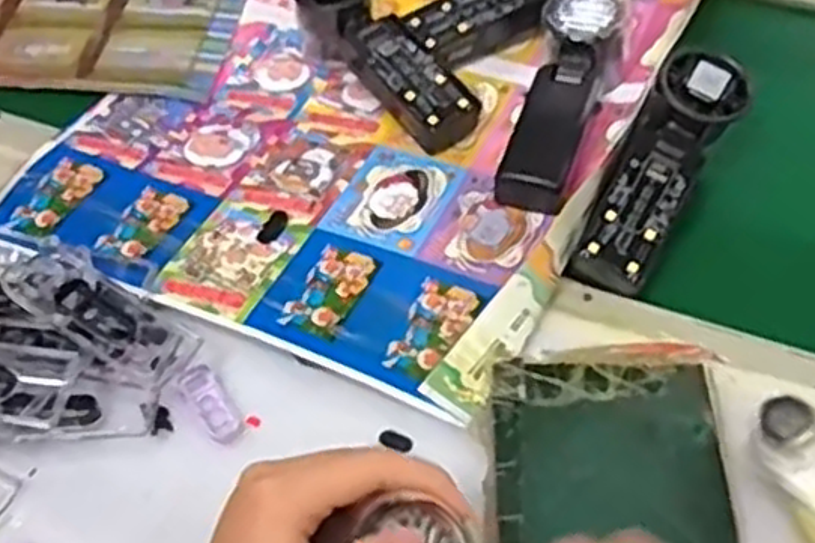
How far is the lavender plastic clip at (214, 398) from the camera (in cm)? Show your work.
Opposite edges: (186, 368), (237, 438)
Real size ≈ 4.7 cm
Apparent size = √((237 - 186)² + (438 - 368)²) = 87 px
Focal length ≈ 950 px
Distance from the camera = focal length × real size / apparent size = 950 × 4.7 / 87 = 51.3 cm
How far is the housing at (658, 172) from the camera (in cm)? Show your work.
Opposite edges: (723, 55), (590, 285)
Real size ≈ 15.7 cm
Apparent size = √((723 - 590)² + (285 - 55)²) = 266 px
Distance from the camera = focal length × real size / apparent size = 950 × 15.7 / 266 = 56.1 cm
